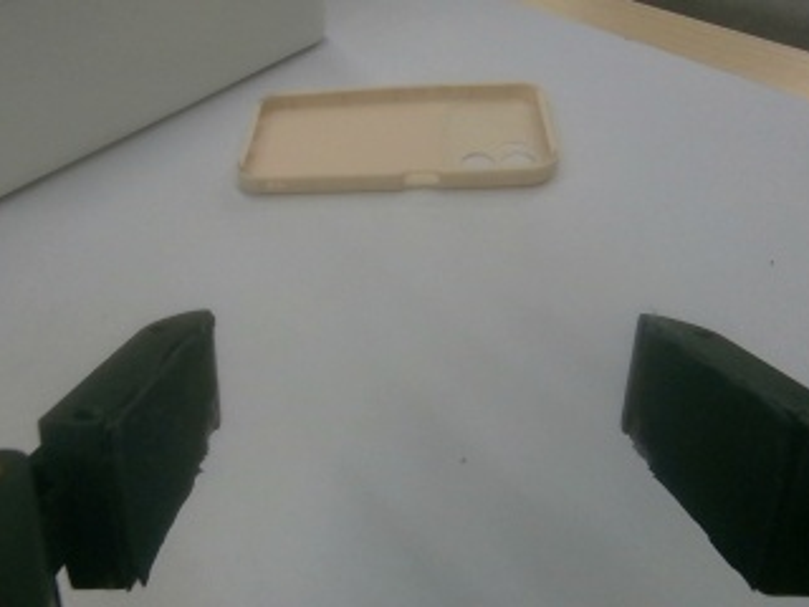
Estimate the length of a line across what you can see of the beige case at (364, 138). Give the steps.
Physical size: about 16.7 cm
Edge pixels: (247, 142), (551, 134)
Size in pixels = sqrt((551 - 247)^2 + (142 - 134)^2) = 304 px
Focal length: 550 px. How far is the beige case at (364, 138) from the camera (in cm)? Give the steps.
Depth = focal length * physical size / size in pixels = 550 * 16.7 / 304 = 30.2 cm
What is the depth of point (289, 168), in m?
0.297
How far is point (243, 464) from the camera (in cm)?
19.9
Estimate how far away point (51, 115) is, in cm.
29.1
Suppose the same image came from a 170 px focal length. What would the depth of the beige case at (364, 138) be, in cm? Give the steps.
Depth = focal length * physical size / size in pixels = 170 * 16.7 / 304 = 9.3 cm
